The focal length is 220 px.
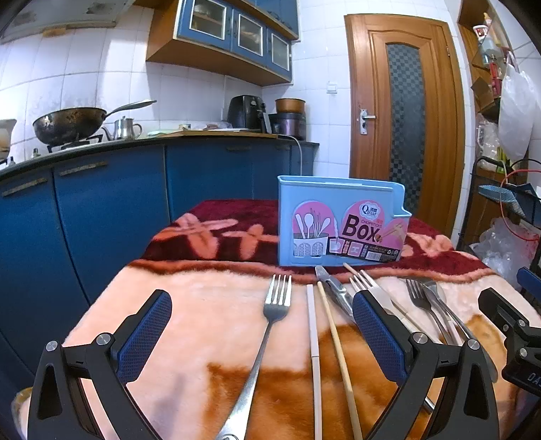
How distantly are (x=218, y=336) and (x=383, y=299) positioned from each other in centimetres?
16.0

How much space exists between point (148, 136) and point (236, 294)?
1064 millimetres

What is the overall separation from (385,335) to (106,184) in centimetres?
67.7

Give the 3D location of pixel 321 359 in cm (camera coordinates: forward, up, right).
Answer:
(13.6, -10.4, 3.9)

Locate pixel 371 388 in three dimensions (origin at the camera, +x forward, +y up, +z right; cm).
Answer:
(10.4, -11.4, 7.1)

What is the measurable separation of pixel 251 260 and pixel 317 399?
20.0 cm

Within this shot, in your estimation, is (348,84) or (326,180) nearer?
(326,180)

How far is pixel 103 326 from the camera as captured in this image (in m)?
0.141

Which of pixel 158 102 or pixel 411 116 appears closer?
pixel 158 102

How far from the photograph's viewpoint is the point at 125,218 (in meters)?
0.561

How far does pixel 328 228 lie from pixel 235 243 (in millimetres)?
145

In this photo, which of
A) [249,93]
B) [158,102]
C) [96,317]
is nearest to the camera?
[96,317]

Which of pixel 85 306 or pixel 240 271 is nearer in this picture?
pixel 240 271

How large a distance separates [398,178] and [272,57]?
122.1cm

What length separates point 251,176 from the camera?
1038mm

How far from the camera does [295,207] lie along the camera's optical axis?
0.252 m

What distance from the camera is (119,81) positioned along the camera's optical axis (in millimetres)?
754

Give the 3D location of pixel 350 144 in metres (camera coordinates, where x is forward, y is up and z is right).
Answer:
(1.453, 0.550, 0.583)

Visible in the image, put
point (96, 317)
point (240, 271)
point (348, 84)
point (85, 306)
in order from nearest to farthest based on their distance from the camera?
point (96, 317) < point (240, 271) < point (85, 306) < point (348, 84)

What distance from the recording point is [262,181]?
1.127 m

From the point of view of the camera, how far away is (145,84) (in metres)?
0.882

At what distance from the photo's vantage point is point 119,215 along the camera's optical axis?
1.776 feet

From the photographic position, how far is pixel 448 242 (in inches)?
13.23
